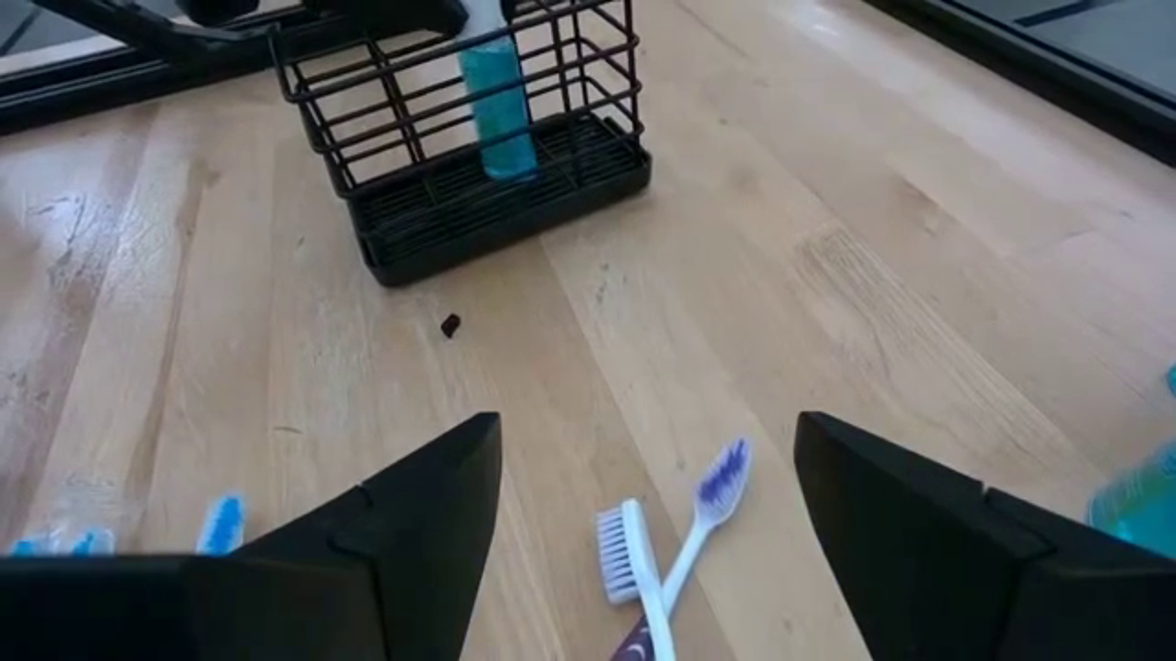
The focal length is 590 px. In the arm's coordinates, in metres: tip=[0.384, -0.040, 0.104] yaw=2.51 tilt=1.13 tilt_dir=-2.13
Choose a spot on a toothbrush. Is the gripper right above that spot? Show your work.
Toothbrush: pixel (621, 533)
Going straight down, the gripper lands at: (672, 613)
Gap right in the image ≈ -0.014 m
Gap up in the image ≈ 0.026 m
Image right, in the arm's axes = (cos(yaw), sin(yaw)) = (cos(2.51), sin(2.51)) = (-0.807, 0.590)
Image up, in the arm's axes = (-sin(yaw), cos(yaw)) = (-0.590, -0.807)
Move = gap right × image right + gap up × image up = -0.014 × (-0.807, 0.590) + 0.026 × (-0.590, -0.807) = (-0.004, -0.029) m
Target = tip + move = (0.384, -0.040) + (-0.004, -0.029) = (0.380, -0.069) m
Length of the move = √((-0.004)² + (-0.029)²) = 0.029 m
Lined up (within 0.02 m)? 0.029 ≥ 0.02, so no
